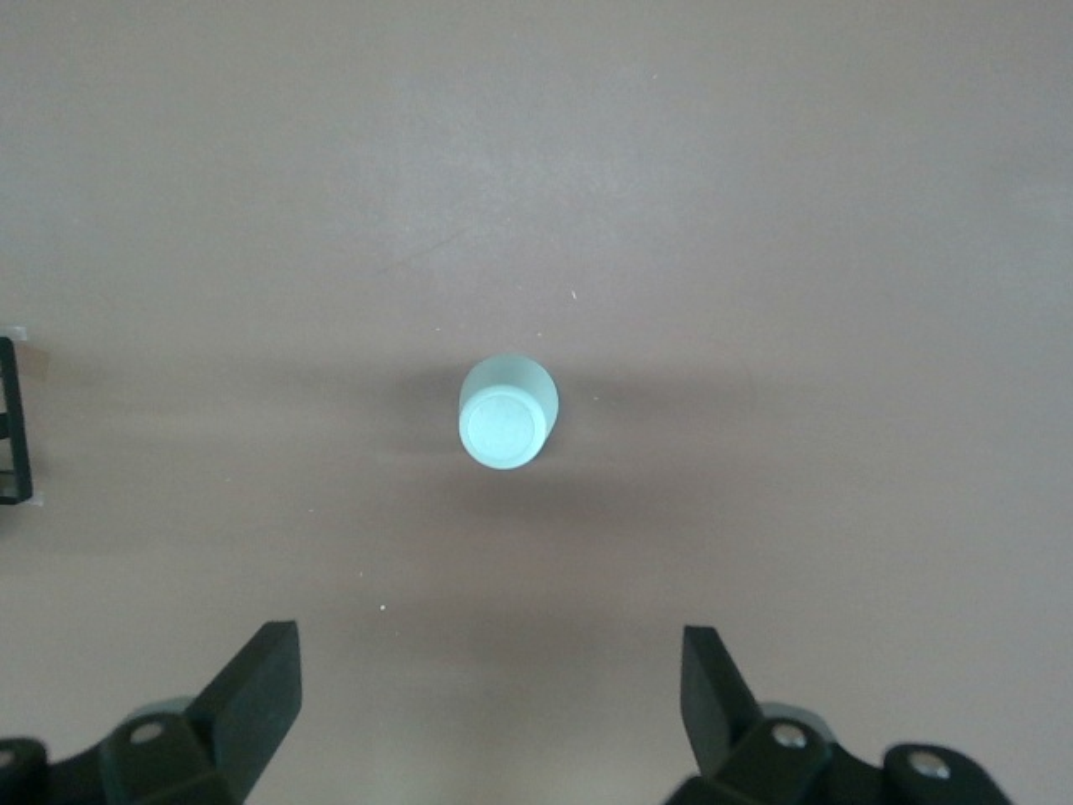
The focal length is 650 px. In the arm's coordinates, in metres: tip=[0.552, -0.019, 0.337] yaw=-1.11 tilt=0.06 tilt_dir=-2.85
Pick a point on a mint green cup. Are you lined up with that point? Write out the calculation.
Mint green cup: at (508, 413)
Where the gripper would land: (524, 426)
Gap right in the image ≈ -0.009 m
Gap up in the image ≈ 0.008 m
Image right, in the arm's axes = (cos(yaw), sin(yaw)) = (cos(-1.11), sin(-1.11)) = (0.445, -0.896)
Image up, in the arm's axes = (-sin(yaw), cos(yaw)) = (0.896, 0.445)
Move = gap right × image right + gap up × image up = -0.009 × (0.445, -0.896) + 0.008 × (0.896, 0.445) = (0.003, 0.012) m
Target = tip + move = (0.552, -0.019) + (0.003, 0.012) = (0.555, -0.007) m
Distance to move = √(0.003² + 0.012²) = 0.012 m
Lined up (within 0.02 m)? 0.012 < 0.02, so yes
